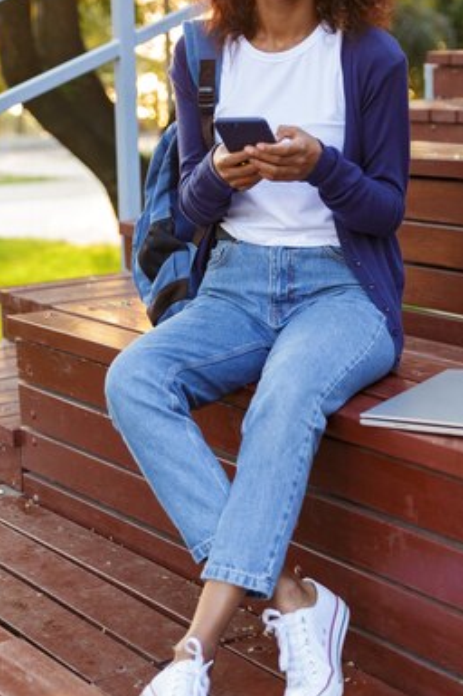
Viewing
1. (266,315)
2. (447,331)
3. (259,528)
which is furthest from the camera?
(447,331)

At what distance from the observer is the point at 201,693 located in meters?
2.27

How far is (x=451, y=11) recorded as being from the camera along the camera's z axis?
54.2ft

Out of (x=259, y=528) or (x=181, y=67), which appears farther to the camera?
(x=181, y=67)

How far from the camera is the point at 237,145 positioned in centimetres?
255

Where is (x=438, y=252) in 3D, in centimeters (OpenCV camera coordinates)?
(48, -22, 338)

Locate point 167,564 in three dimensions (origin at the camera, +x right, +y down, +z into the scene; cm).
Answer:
(-13, 45, 303)

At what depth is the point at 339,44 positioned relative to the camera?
273 centimetres

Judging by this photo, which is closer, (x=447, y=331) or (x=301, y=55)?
(x=301, y=55)

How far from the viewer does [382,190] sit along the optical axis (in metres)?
2.60

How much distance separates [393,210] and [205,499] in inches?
25.4

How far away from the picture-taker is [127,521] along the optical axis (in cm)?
316

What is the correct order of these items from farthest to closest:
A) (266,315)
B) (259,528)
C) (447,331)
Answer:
(447,331) > (266,315) > (259,528)

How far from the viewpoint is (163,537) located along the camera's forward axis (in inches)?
120

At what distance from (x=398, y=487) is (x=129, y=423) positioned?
47 cm

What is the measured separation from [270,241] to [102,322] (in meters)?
0.72

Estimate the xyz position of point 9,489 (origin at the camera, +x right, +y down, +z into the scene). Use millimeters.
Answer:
(-542, 345, 3591)

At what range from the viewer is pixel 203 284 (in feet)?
9.26

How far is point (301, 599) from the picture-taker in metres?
2.41

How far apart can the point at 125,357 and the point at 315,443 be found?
1.33ft

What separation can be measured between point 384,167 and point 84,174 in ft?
61.2

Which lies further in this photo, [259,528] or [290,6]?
[290,6]

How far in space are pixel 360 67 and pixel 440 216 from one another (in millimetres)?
762
